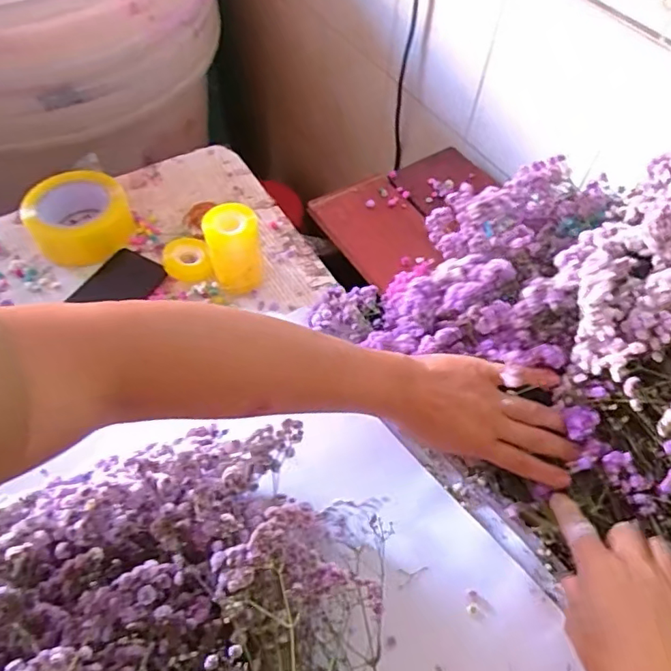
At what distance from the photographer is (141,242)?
0.693 meters

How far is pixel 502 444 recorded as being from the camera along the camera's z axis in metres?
0.469

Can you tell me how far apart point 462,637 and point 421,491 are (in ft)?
0.392

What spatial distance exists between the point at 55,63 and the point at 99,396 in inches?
28.93

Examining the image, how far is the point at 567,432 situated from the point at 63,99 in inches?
33.72

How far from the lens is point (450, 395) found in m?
0.456

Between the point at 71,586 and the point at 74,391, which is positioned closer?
the point at 74,391

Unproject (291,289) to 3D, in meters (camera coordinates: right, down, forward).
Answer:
(-0.054, -0.056, 0.659)

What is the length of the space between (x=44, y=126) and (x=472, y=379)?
80.3 cm

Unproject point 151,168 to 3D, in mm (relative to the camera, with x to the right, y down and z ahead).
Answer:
(-269, -244, 785)

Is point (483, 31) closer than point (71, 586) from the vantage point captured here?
No

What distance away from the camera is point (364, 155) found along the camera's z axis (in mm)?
1516

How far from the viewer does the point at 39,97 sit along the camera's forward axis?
827 millimetres

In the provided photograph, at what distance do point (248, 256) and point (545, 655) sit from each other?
1.552 feet

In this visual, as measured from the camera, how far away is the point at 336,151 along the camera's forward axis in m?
1.534

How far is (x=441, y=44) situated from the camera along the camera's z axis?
0.784 metres

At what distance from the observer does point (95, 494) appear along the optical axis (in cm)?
36.4

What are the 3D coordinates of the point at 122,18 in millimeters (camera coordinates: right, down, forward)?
(-322, -479, 813)

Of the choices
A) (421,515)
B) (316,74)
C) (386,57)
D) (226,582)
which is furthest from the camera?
(316,74)

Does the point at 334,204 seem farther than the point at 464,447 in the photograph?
Yes

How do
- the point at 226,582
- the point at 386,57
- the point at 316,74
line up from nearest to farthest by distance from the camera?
the point at 226,582 → the point at 386,57 → the point at 316,74

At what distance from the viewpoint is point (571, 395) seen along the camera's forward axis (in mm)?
476

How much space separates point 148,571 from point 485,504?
303mm
